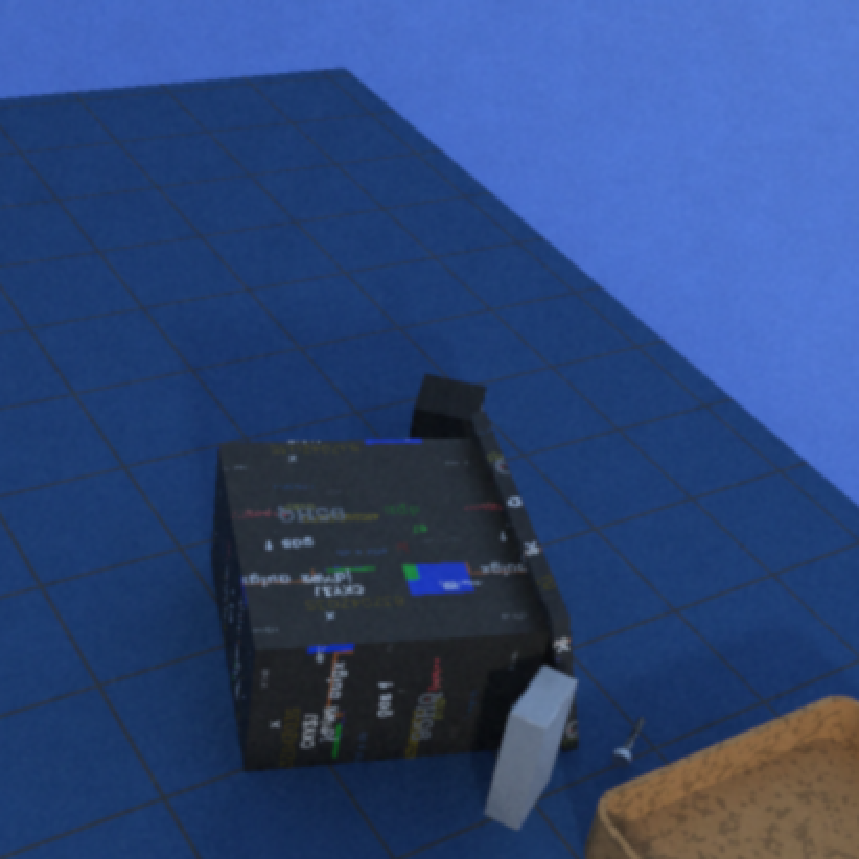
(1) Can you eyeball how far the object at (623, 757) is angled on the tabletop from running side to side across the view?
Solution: approximately 64°
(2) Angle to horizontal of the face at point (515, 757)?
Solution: approximately 90°
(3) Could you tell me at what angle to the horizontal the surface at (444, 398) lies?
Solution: approximately 0°
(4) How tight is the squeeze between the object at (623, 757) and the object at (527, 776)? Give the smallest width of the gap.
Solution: approximately 2.7 cm
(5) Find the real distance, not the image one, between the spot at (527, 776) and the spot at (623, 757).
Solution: approximately 5.8 cm
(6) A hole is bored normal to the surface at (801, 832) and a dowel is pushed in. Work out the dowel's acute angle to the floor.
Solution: approximately 90°
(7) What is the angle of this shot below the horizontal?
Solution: approximately 36°
